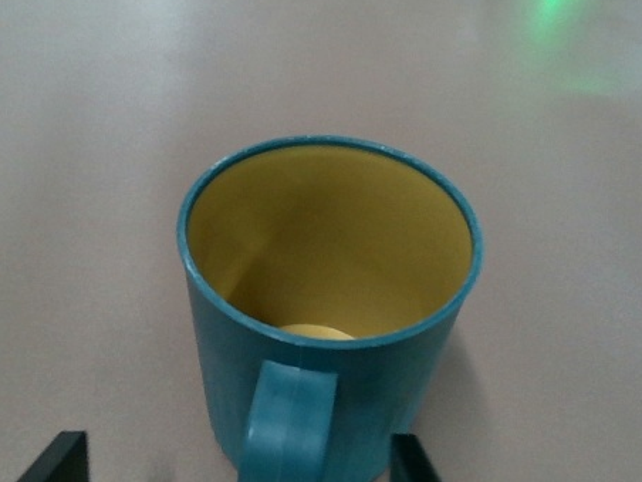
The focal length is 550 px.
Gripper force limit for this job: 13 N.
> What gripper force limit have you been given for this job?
The gripper force limit is 13 N.
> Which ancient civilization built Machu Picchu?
The Inca
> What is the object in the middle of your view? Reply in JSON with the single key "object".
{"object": "mug"}
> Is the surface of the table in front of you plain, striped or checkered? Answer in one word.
Plain
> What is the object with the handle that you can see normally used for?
Holding drinks
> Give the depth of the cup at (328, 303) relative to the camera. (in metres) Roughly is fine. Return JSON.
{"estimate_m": 0.22}
